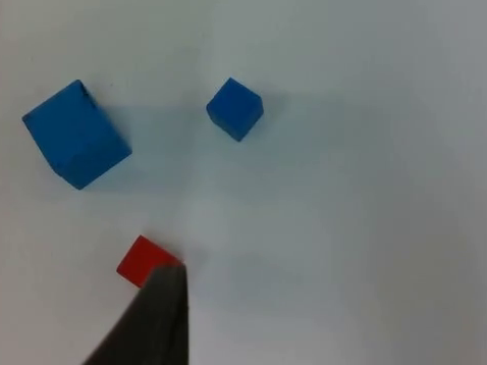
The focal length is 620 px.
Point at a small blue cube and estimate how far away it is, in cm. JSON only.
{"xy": [234, 108], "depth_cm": 43.3}
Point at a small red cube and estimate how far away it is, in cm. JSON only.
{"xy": [145, 259], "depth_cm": 40.5}
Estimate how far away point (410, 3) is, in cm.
47.1
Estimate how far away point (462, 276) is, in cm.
39.3
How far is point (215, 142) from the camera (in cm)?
45.6
